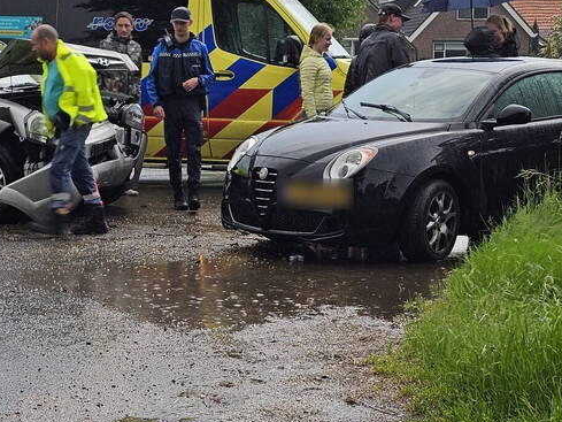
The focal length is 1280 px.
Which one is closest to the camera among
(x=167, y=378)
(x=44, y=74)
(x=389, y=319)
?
(x=167, y=378)

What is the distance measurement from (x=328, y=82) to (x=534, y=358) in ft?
26.0

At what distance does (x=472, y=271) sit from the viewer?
7222 millimetres

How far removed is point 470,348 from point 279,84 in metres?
8.67

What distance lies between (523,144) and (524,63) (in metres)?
0.86

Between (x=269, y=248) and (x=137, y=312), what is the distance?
97.1 inches

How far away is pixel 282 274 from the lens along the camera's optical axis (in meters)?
8.86

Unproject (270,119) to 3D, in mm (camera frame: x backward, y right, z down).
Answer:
(-14044, -115, -1009)

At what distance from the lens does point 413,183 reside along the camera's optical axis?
360 inches

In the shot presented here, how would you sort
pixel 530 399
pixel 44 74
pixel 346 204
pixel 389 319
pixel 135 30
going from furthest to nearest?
pixel 135 30, pixel 44 74, pixel 346 204, pixel 389 319, pixel 530 399

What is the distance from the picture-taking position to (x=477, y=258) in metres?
7.35

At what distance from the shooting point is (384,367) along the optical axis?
20.4 feet

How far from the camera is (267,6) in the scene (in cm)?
1408

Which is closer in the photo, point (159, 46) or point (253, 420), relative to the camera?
point (253, 420)

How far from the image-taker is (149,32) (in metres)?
14.1

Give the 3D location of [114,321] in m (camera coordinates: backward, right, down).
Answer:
(-7.34, -0.96, 0.64)

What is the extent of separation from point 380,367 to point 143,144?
6420mm

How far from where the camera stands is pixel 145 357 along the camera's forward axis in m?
6.51

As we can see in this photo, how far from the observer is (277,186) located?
9273 millimetres

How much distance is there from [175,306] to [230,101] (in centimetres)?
650

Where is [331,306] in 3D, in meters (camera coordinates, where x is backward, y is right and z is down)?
(-7.76, 0.30, 0.58)

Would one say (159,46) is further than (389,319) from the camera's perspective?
Yes

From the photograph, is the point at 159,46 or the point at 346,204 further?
the point at 159,46
